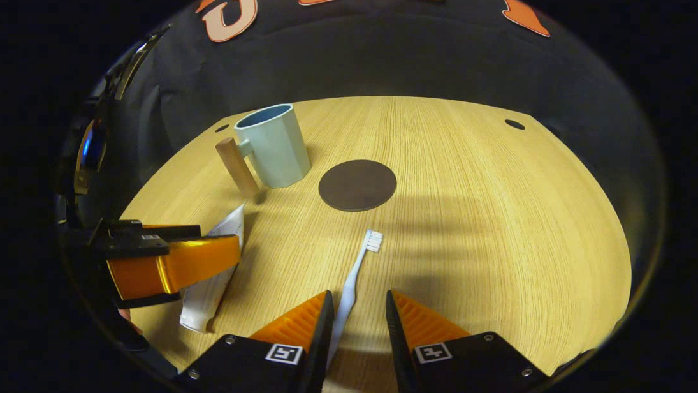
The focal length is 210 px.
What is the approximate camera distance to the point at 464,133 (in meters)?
0.29

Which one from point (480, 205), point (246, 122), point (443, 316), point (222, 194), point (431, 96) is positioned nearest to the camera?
point (443, 316)

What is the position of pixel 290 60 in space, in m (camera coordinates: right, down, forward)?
(-0.172, -0.444, 0.443)

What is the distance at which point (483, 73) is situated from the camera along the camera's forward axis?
34.1cm

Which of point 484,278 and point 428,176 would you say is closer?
point 484,278

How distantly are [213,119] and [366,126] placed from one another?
663 millimetres

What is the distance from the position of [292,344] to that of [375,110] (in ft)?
1.47

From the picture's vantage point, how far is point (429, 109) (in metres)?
0.38

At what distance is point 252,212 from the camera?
21.9cm

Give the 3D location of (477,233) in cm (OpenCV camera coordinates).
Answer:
(11.8, 3.8, 15.8)

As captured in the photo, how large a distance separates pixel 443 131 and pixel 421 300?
0.30m

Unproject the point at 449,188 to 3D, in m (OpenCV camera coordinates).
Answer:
(0.110, -0.011, 0.204)

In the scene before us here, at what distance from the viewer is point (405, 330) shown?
81 mm

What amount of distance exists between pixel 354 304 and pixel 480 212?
0.513 feet

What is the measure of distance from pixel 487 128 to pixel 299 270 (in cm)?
40.6

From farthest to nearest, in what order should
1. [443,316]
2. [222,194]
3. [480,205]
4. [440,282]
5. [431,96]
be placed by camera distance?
[431,96], [222,194], [480,205], [440,282], [443,316]

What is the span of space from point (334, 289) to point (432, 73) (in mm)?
561

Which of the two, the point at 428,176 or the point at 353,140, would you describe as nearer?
the point at 428,176

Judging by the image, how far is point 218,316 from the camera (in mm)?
126

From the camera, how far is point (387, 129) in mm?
322

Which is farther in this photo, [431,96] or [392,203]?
[431,96]

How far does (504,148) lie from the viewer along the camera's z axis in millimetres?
253

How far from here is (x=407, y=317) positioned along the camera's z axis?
94mm
